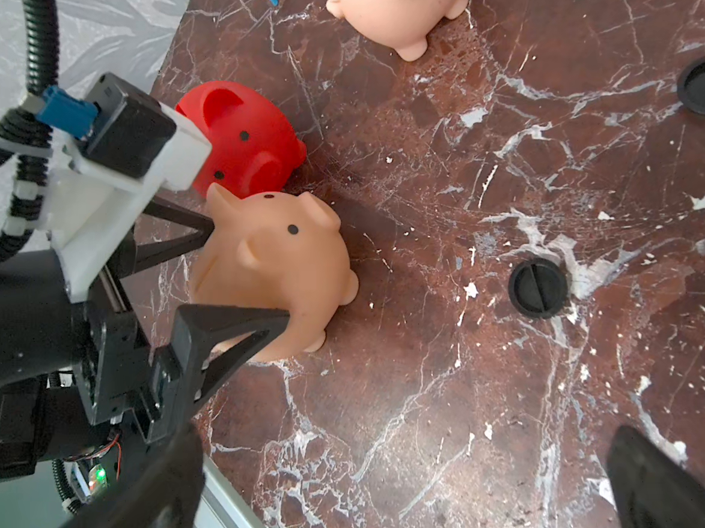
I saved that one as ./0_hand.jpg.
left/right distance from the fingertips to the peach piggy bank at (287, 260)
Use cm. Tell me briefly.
It comes to 8 cm to the left.

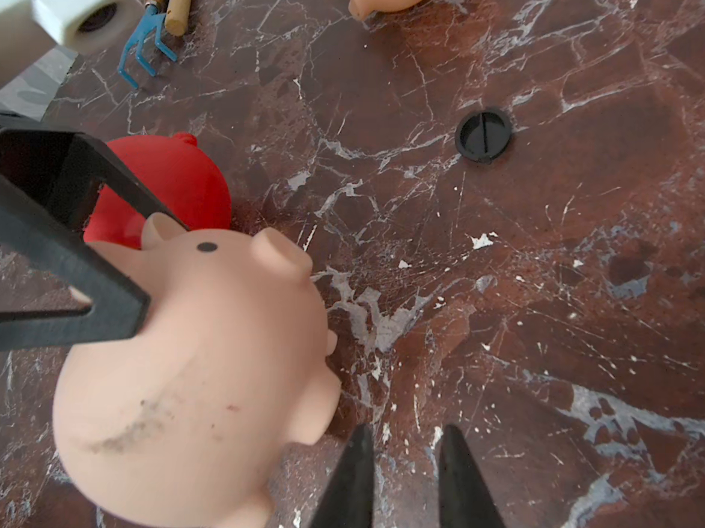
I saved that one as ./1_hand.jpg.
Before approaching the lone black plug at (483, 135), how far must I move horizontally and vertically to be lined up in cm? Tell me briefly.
Just 5 cm to the right and 1 cm up.

